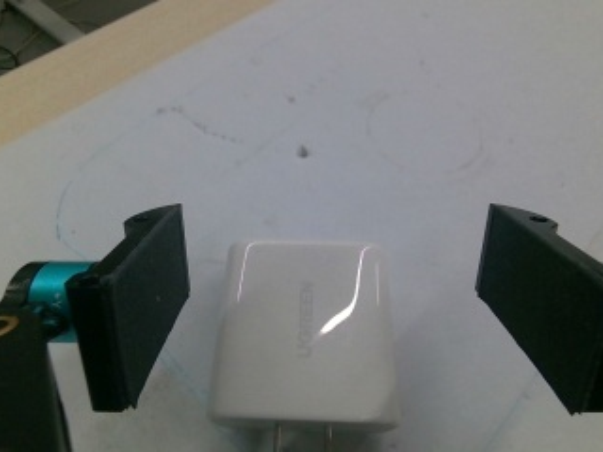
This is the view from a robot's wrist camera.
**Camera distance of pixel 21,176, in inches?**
6.5

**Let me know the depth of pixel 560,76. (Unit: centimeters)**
20.1

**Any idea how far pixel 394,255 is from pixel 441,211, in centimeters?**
2.8

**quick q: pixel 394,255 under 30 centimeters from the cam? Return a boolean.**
true

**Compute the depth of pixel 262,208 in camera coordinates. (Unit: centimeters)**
15.9

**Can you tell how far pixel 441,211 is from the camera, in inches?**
6.3

